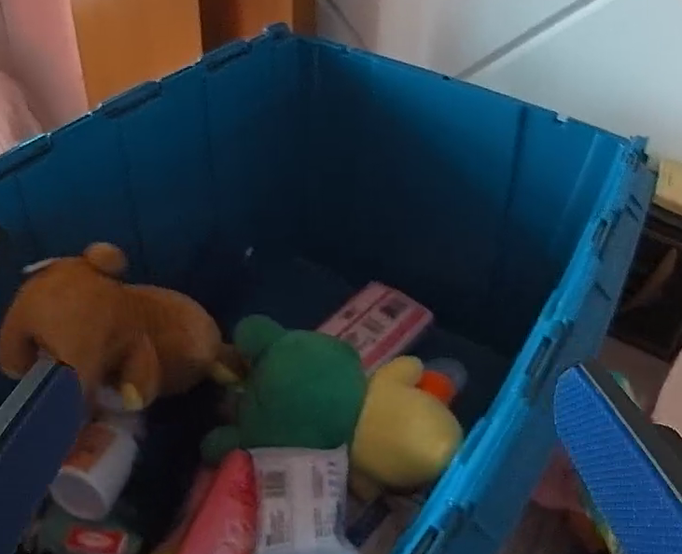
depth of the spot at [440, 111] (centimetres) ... 53.3
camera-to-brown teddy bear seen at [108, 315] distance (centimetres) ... 39.2
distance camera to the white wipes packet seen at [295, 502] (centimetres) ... 36.5
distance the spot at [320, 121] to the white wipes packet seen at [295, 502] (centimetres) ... 41.5
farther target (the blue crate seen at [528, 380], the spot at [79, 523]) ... spot at [79, 523]
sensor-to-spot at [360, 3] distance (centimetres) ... 72.1
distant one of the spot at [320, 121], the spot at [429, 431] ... spot at [320, 121]
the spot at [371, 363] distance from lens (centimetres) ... 57.7
